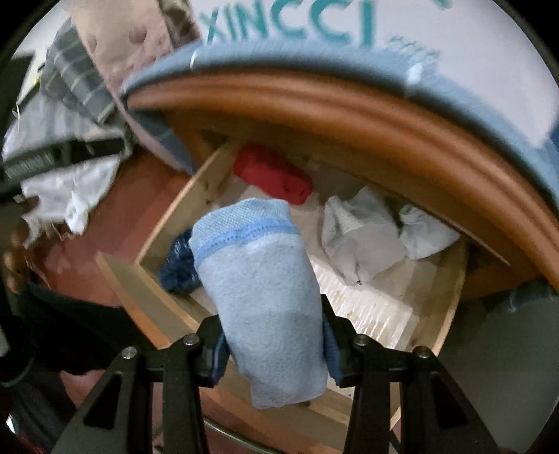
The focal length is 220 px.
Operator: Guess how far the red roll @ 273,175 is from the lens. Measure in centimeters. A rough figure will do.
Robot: About 27 centimeters from the camera.
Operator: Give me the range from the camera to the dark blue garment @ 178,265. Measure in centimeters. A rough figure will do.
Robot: That's 24 centimeters.
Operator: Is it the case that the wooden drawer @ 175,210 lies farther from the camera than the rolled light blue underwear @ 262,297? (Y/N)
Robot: Y.
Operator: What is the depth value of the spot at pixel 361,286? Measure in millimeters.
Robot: It's roughly 247 millimeters from the lens.
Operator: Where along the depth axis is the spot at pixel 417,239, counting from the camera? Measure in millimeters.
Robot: It's about 220 millimeters away.
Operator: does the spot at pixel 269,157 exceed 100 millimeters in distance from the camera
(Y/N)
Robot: Y.
